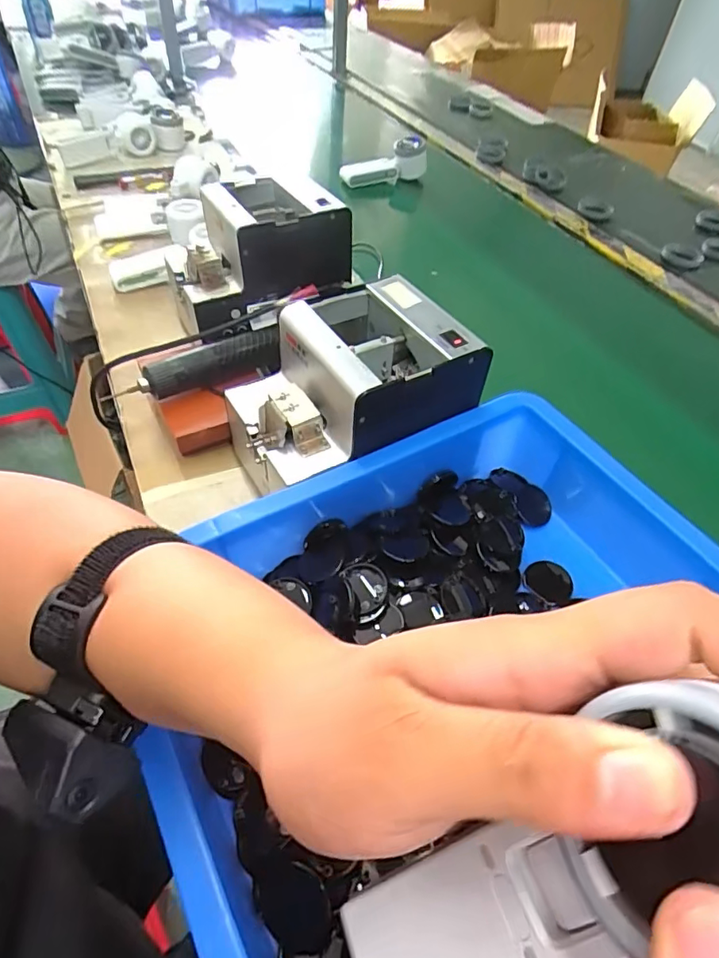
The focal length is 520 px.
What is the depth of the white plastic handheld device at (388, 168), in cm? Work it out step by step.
Opposite edges: (339, 170), (426, 158)
Physical size ≈ 15.9 cm
Size in pixels = √((426 − 339)² + (170 − 158)²) = 88 px
Distance = focal length × physical size ÷ size in pixels = 520 × 15.9 ÷ 88 = 94.0 cm
